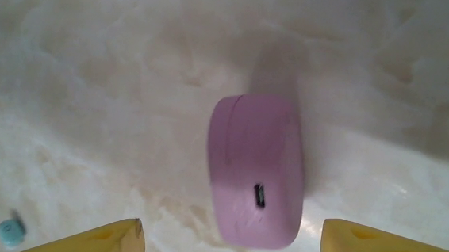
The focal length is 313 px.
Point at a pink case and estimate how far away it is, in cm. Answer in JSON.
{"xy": [256, 169], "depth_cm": 9.9}
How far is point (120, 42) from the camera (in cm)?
16.5
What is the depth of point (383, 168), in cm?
11.9
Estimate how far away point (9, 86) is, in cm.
22.2
